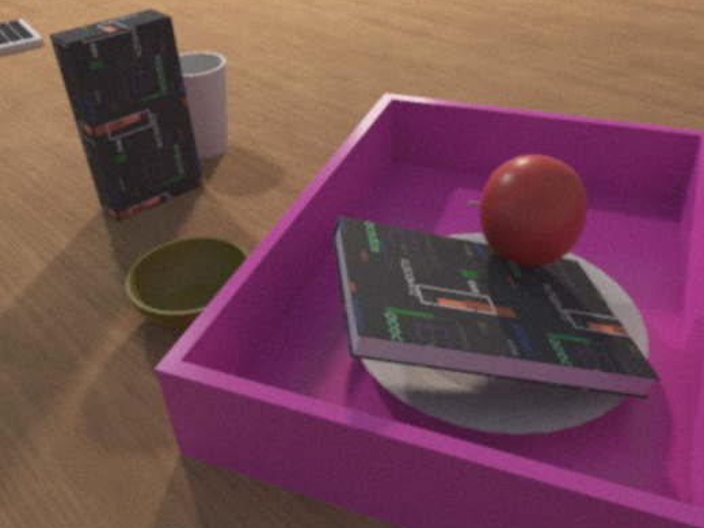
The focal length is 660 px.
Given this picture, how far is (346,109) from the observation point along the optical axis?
2.683 feet

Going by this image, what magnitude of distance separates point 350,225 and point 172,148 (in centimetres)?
26.2

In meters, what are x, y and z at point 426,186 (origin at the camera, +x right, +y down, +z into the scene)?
(0.074, -0.077, 0.658)

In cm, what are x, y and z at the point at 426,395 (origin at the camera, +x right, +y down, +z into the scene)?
(4.7, 8.3, 42.5)

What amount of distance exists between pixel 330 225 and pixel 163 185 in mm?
192

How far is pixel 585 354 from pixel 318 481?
174 mm

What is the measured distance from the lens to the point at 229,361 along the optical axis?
1.429 feet

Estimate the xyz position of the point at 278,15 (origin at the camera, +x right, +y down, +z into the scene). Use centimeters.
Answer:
(-12.7, -43.0, 113.7)

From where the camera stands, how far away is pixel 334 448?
0.353m

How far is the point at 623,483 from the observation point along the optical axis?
387mm

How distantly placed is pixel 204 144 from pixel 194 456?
398 millimetres

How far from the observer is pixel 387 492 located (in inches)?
14.12

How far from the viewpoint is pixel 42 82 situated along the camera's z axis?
928 mm

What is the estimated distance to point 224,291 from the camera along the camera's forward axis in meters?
0.425

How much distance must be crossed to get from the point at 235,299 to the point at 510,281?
18.4 centimetres

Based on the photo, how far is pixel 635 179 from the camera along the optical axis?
24.19 inches

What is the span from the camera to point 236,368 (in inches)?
17.60
